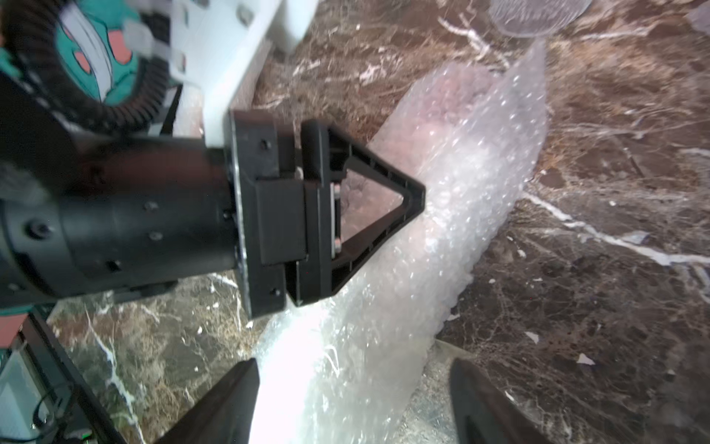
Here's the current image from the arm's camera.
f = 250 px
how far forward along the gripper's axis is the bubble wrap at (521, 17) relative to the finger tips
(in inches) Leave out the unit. 9.7
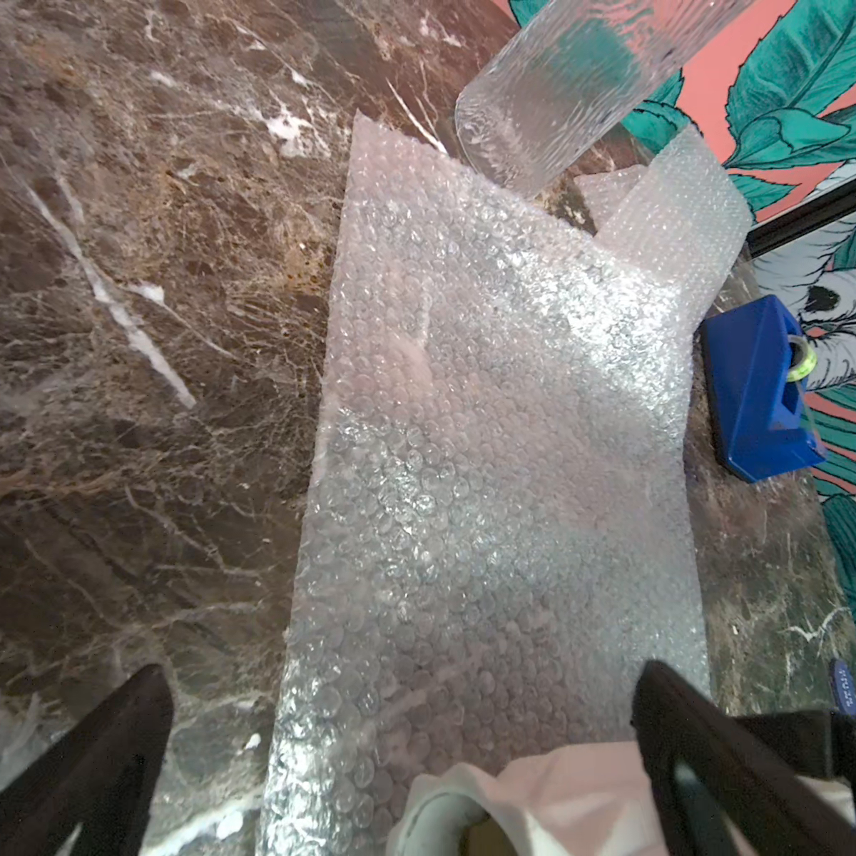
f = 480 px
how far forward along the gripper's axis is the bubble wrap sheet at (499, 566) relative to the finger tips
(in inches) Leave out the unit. 4.8
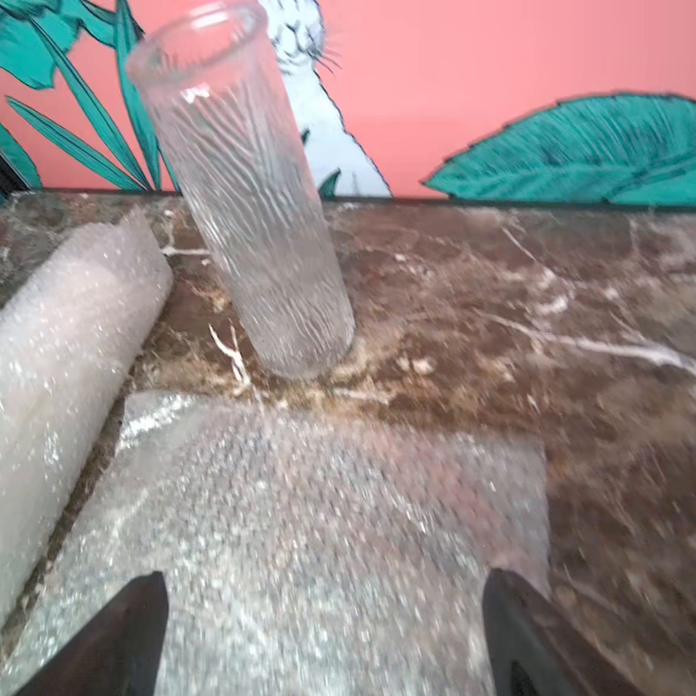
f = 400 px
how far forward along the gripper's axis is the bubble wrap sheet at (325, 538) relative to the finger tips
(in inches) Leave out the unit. 4.5
